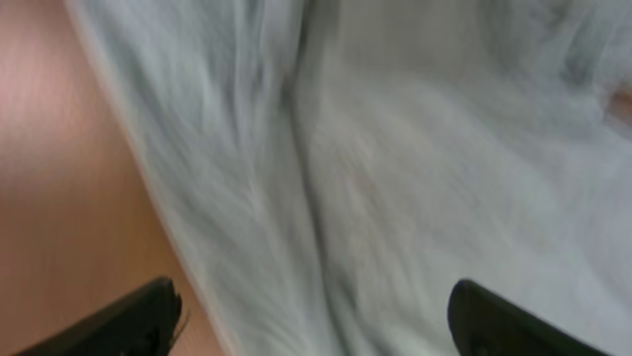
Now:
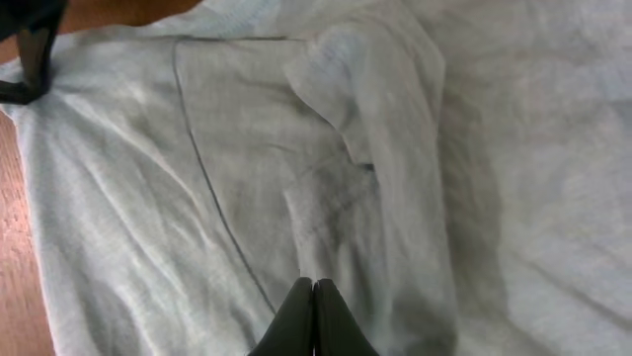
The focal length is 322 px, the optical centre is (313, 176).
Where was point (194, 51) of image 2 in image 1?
out of view
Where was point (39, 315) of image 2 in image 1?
[71, 31]
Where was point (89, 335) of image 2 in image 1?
[104, 42]
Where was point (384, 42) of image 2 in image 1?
out of view
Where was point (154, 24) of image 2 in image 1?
out of view
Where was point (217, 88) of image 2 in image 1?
out of view
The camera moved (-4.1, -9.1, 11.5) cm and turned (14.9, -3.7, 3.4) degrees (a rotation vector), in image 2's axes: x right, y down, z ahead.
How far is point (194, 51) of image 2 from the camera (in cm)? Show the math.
Match in image 1: out of view, so can't triangulate
Depth by eye ≈ 16.8 cm
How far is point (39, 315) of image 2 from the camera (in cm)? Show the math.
Match in image 1: (71, 31)
Lens distortion: small
Corrected for the turn = (71, 31) rotated by (-14.9, 3.7, -3.4) degrees = (112, 139)
Disparity in y = 139 - 315 = -176 px
Pixels from centre = 139 - 176 = -37 px
Depth = (focal length × move down - pixels from centre × move ahead) / disparity = (322 × (-9.1) - (-37) × 11.5) / (-176) = (-2930.2 - (-425.5)) / (-176) = -2504.7 / (-176) = 14.2 cm
